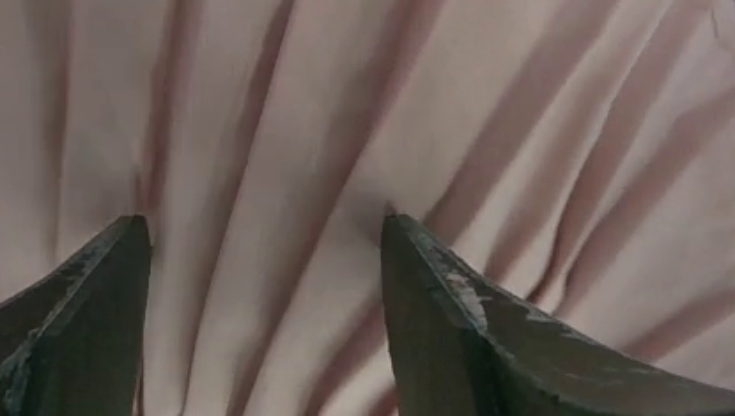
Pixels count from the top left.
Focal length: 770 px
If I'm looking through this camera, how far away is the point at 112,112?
15.4cm
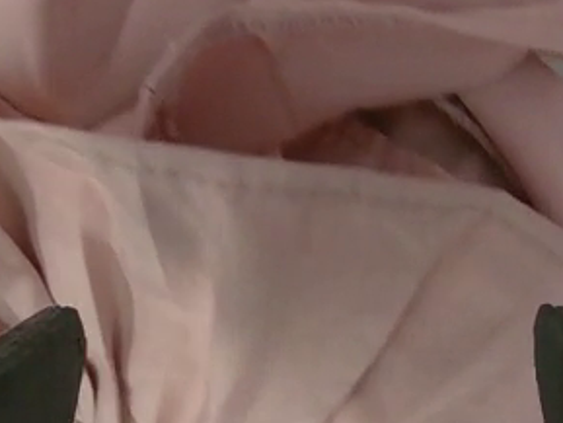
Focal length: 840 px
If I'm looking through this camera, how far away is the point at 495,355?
18.3cm
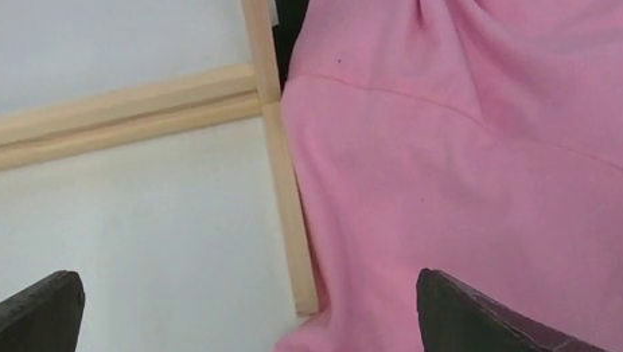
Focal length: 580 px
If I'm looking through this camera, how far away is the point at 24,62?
39.6cm
